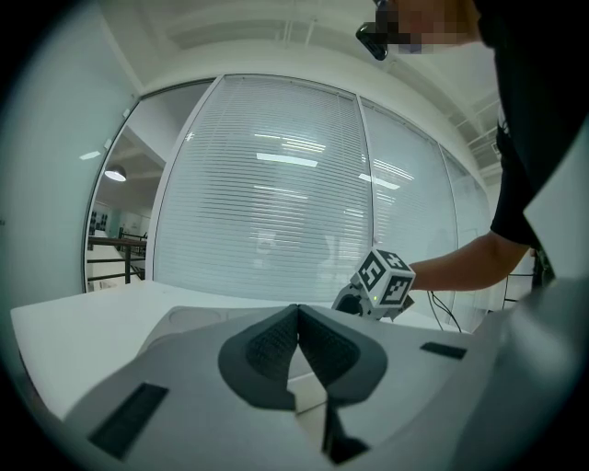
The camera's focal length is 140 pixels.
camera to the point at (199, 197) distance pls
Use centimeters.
55.8 cm
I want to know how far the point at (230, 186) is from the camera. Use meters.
0.585 m
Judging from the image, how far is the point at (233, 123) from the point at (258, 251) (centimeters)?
72.2 cm
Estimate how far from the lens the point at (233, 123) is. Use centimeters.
61.3 cm
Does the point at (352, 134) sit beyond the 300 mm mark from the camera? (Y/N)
Y
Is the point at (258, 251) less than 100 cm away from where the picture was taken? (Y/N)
Y
